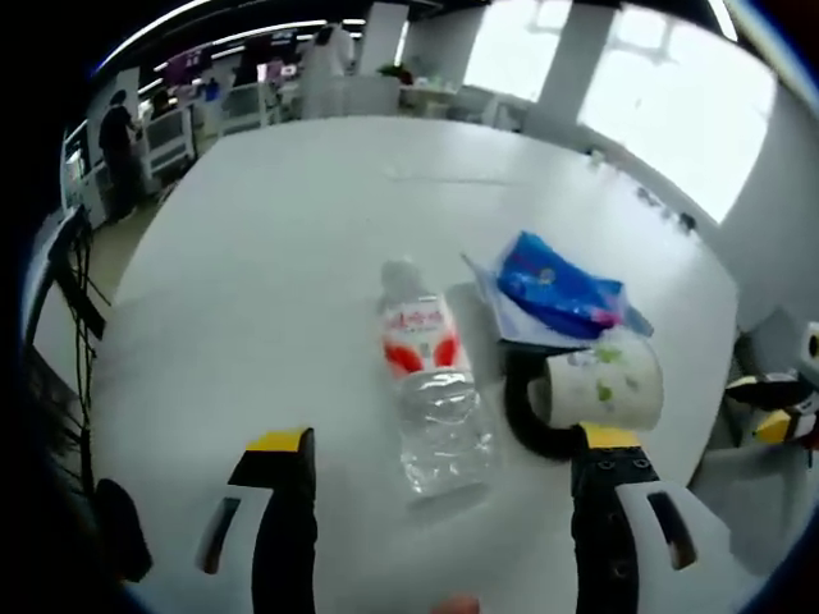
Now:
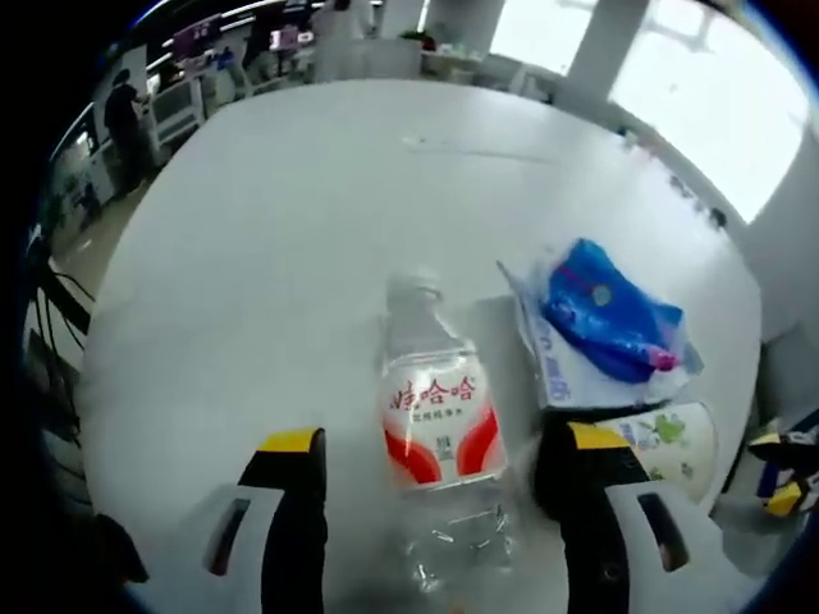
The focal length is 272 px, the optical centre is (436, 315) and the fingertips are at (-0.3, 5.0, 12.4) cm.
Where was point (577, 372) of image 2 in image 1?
[530, 326]
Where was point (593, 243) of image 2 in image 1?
[534, 234]
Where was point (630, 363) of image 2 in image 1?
[578, 323]
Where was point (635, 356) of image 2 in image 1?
[581, 316]
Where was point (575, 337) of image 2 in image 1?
[527, 303]
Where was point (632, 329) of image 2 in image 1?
[577, 298]
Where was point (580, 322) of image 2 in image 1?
[530, 293]
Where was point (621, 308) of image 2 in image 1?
[566, 284]
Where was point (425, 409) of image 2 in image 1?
[412, 327]
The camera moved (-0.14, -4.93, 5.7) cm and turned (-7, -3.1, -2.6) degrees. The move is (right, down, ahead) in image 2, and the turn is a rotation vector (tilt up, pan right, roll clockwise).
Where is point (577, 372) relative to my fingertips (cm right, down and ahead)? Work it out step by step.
Same point in image 1: (530, 326)
Lens distortion: too large to triangulate
Estimated depth ≈ 15.1 cm
Right of the camera ≈ 8.8 cm
Down from the camera ≈ 3.6 cm
Offset = (right, down, depth) − fingertips = (8.8, 3.6, 15.1) − (-0.3, 5.0, 12.4) = (9.1, -1.4, 2.7) cm
Would the fingertips close on that exact spot? no
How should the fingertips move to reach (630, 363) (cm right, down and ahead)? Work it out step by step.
Same point in image 1: (578, 323)
Lens distortion: too large to triangulate
Estimated depth ≈ 15.6 cm
Right of the camera ≈ 13.8 cm
Down from the camera ≈ 3.5 cm
Offset = (right, down, depth) − fingertips = (13.8, 3.5, 15.6) − (-0.3, 5.0, 12.4) = (14.1, -1.5, 3.2) cm
Would the fingertips close on that exact spot? no
